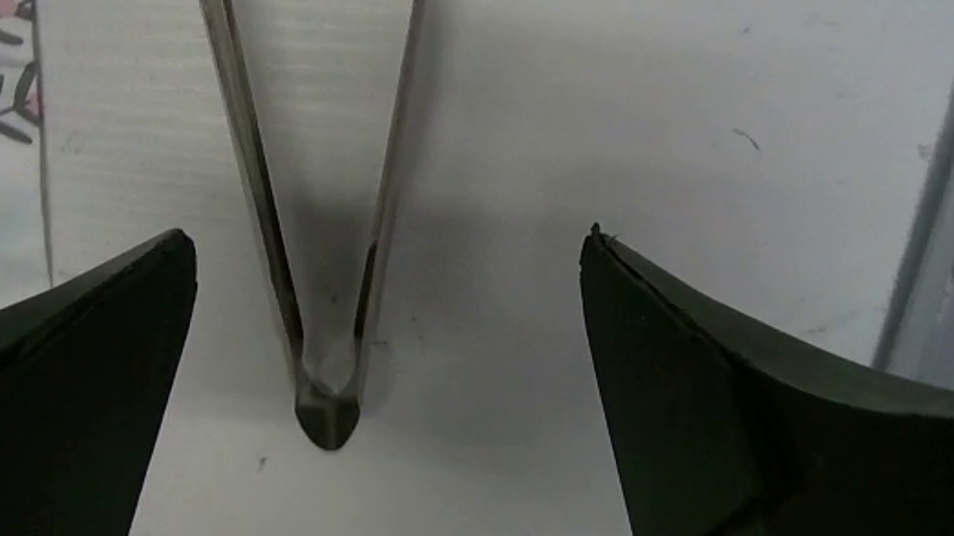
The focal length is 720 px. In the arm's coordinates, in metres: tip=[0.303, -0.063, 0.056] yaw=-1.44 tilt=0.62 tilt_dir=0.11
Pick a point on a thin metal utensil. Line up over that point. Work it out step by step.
Thin metal utensil: pixel (329, 414)
Where the gripper would land: (391, 187)
Offset right in the image ≈ -0.018 m
Offset up in the image ≈ -0.069 m
Image right, in the arm's axes = (cos(yaw), sin(yaw)) = (cos(-1.44), sin(-1.44)) = (0.130, -0.991)
Image up, in the arm's axes = (-sin(yaw), cos(yaw)) = (0.991, 0.130)
Move = offset right · image right + offset up · image up = -0.018 · (0.130, -0.991) + (-0.069) · (0.991, 0.130) = (-0.071, 0.009) m
Goal = tip + move = (0.303, -0.063) + (-0.071, 0.009) = (0.232, -0.054) m
Distance to move = √((-0.071)² + 0.009²) = 0.072 m
Lined up before the move (within 0.02 m)? 0.072 ≥ 0.02, so no
